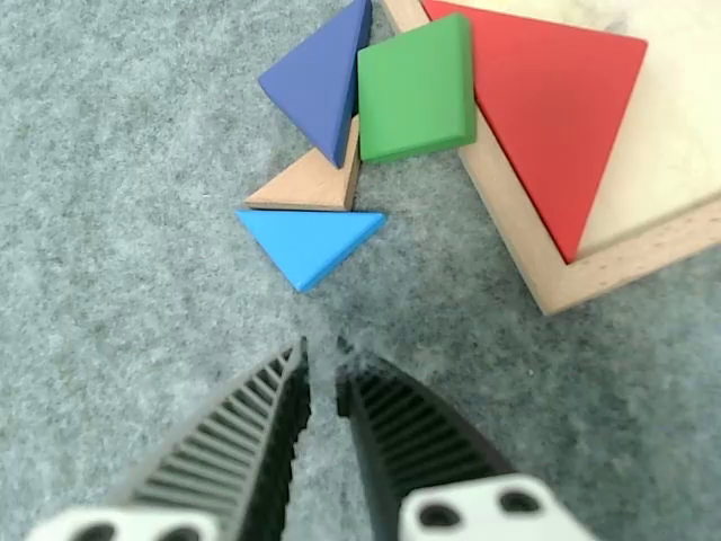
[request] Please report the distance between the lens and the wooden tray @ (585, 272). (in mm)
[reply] 137 mm
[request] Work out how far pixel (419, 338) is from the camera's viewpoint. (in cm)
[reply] 15.1 cm
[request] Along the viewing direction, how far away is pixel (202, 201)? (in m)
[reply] 0.181 m
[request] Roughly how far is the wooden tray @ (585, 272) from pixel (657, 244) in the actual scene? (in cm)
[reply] 2.0 cm
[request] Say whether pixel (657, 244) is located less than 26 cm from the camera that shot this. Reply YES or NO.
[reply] YES
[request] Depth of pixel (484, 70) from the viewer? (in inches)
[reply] 6.1 in
